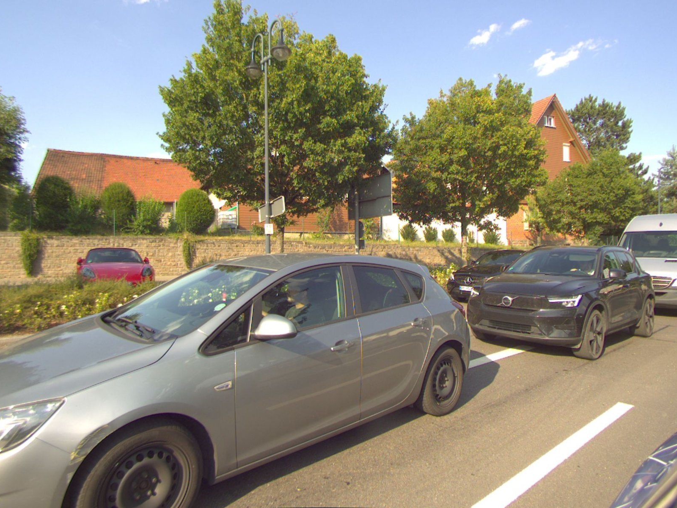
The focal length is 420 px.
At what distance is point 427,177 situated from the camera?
17926mm

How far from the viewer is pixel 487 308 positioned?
261 inches

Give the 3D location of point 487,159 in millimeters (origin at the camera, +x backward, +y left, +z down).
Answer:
(-18690, -6545, -4012)

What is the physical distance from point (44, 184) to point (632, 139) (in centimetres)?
4588

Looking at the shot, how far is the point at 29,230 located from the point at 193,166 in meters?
10.8

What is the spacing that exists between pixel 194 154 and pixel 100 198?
10.2 metres

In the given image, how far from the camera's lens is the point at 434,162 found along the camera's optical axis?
16.9 m

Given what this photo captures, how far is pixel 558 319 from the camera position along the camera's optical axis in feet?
19.3

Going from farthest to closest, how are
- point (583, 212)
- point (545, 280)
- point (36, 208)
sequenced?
point (583, 212)
point (36, 208)
point (545, 280)

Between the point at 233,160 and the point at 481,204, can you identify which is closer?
the point at 233,160

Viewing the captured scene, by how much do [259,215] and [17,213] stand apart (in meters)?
14.8

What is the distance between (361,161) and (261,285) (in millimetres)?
9956

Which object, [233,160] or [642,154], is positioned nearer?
[233,160]

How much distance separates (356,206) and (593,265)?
8.96 meters

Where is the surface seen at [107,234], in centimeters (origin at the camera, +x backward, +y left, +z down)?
(-2051, 1152, -94)

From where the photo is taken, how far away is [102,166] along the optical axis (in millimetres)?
38466

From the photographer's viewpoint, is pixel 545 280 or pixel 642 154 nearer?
pixel 545 280

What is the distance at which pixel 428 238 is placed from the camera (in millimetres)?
31141

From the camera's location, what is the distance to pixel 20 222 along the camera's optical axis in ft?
61.9

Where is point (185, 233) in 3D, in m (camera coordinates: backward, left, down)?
(-22.40, 8.26, -1.07)

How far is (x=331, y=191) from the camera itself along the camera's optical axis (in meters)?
13.5

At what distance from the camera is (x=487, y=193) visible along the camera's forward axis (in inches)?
732

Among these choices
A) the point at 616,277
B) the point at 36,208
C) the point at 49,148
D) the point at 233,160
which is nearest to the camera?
the point at 616,277
